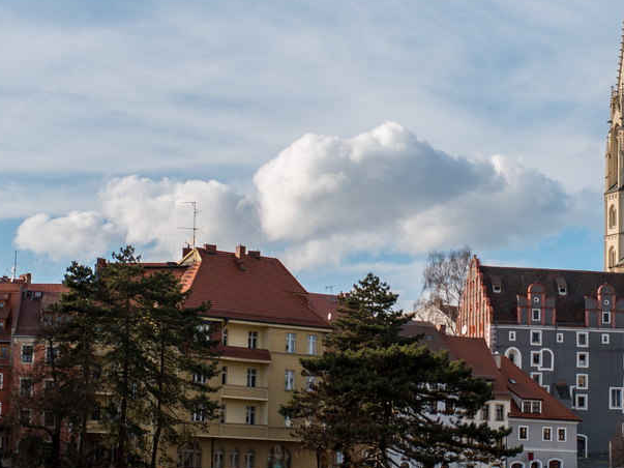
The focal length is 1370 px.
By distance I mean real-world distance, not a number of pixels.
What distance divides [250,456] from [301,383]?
5.06 m

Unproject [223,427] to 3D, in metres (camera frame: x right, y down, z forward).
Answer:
(-4.65, 10.12, 71.59)

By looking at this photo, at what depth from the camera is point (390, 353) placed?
61.7 m

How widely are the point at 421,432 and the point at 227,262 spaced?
19376 mm

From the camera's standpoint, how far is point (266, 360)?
74.1 m

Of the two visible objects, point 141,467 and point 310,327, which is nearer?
point 141,467

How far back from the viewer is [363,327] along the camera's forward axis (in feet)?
215

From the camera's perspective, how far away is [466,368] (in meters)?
63.8

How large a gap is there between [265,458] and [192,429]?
23.3ft

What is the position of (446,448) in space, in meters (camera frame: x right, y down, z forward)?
(6.29, 10.06, 63.83)

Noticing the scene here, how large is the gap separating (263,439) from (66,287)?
15.8 meters

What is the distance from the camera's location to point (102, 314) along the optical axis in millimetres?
61175

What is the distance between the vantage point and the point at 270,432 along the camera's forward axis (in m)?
72.9

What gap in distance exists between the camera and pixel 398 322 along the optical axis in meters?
66.8

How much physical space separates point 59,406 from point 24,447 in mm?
5152

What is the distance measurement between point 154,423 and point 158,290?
20.0 feet

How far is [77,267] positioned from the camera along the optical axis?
64.1m

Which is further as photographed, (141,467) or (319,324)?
(319,324)

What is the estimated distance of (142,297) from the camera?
6315cm

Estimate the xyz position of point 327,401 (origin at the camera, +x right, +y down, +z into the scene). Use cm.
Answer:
(71, 770, 6287)
